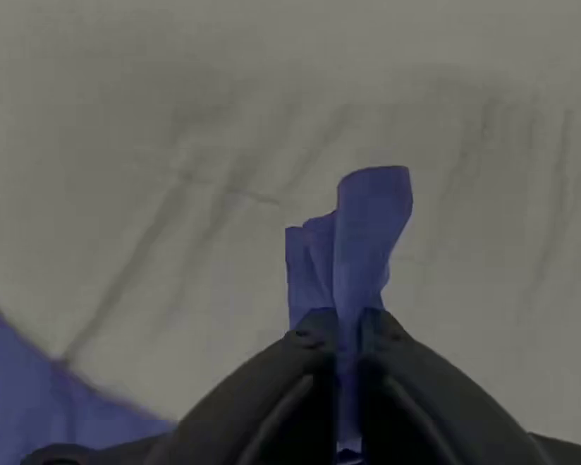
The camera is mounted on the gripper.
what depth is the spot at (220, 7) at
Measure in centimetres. It's 38.2 cm away.
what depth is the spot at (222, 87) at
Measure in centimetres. It's 34.7 cm away.
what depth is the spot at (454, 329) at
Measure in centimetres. It's 26.0 cm away.
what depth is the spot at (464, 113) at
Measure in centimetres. It's 30.4 cm away.
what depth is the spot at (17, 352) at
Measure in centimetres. It's 30.2 cm away.
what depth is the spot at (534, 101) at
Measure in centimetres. It's 29.7 cm away.
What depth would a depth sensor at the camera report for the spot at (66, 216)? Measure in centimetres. About 33.4 cm from the camera.
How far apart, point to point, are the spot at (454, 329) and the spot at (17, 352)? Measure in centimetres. Around 35.7 cm.
